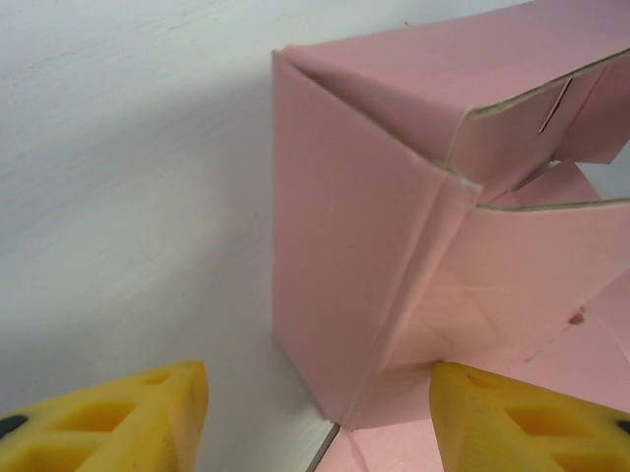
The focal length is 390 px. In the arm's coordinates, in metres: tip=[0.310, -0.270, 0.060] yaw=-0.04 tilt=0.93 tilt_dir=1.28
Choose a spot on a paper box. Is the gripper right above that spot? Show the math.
Paper box: at (345, 256)
Where the gripper would land: (278, 388)
Error right in the picture ≈ -0.004 m
Error up in the picture ≈ 0.021 m
Picture right, in the arm's axes = (cos(yaw), sin(yaw)) = (cos(-0.04), sin(-0.04)) = (0.999, -0.040)
Picture up, in the arm's axes = (-sin(yaw), cos(yaw)) = (0.040, 0.999)
Move = error right · picture right + error up · picture up = -0.004 · (0.999, -0.040) + 0.021 · (0.040, 0.999) = (-0.003, 0.021) m
New position = tip + move = (0.310, -0.270) + (-0.003, 0.021) = (0.307, -0.249) m
Length of the move = √((-0.003)² + 0.021²) = 0.021 m
Lined up (within 0.02 m)? 0.021 ≥ 0.02, so no
